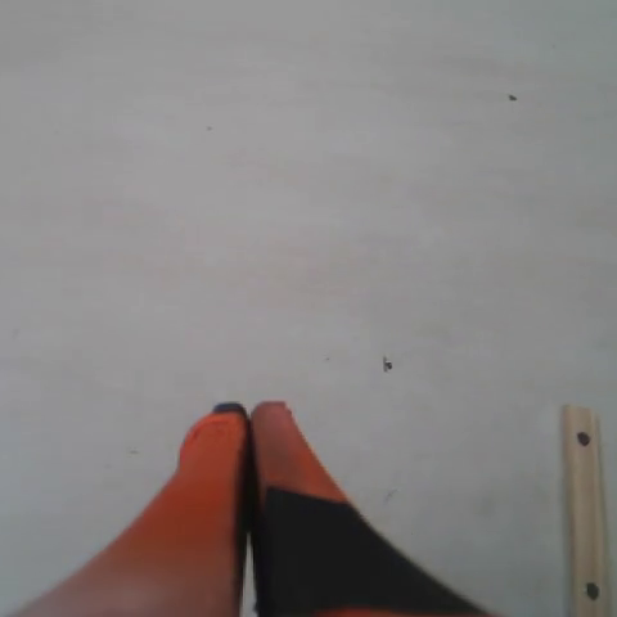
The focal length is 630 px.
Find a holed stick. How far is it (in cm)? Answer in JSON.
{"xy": [585, 507], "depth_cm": 33.2}
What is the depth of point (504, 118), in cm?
45.1
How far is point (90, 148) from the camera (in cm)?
37.7
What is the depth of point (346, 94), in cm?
43.5
